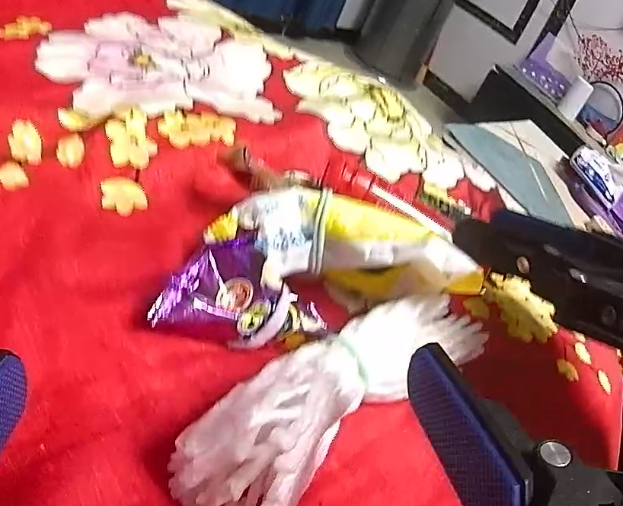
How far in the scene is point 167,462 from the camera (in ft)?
0.413

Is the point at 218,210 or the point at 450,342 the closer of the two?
the point at 450,342

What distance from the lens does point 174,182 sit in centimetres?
22.1

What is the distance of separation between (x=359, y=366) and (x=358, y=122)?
0.221 meters

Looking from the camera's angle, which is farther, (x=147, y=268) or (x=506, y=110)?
(x=506, y=110)

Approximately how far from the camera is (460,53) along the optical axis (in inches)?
91.27

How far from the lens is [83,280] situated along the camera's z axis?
6.08 inches

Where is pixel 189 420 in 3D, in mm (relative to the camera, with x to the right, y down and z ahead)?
(-37, 54, 139)

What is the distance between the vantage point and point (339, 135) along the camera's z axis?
1.020ft

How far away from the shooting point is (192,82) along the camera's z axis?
0.962 ft

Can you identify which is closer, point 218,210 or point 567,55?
point 218,210

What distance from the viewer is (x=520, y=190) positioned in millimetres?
875

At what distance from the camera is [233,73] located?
32.0 cm

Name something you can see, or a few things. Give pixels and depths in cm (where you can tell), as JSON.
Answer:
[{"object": "white foam fruit net", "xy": [279, 415]}, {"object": "TV stand", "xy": [525, 105], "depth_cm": 177.8}, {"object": "yellow-white bag", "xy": [349, 240], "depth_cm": 18.5}, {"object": "purple wrapper", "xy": [219, 293], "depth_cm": 15.8}]

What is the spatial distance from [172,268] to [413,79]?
2.472m

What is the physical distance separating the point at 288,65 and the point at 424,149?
0.403 feet

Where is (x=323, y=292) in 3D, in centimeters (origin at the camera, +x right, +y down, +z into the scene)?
(0.6, 1.8, 21.1)

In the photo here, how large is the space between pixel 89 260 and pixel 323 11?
2241mm
